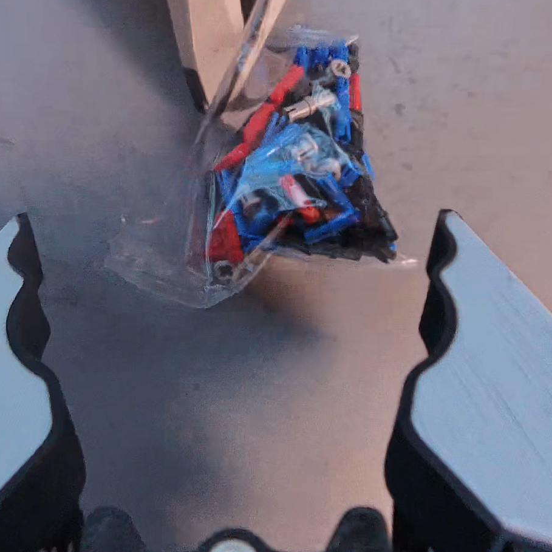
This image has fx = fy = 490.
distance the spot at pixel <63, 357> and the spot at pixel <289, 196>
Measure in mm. I'd say 84 mm.
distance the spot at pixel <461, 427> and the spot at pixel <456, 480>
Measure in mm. I'd say 9 mm.
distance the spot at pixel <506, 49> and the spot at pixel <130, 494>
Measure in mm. I'd say 210 mm.
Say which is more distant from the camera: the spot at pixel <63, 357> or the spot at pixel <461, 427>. The spot at pixel <63, 357> is farther.
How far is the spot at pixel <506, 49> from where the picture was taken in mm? The depth is 196 mm.
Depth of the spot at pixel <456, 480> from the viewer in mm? That's 68 mm.
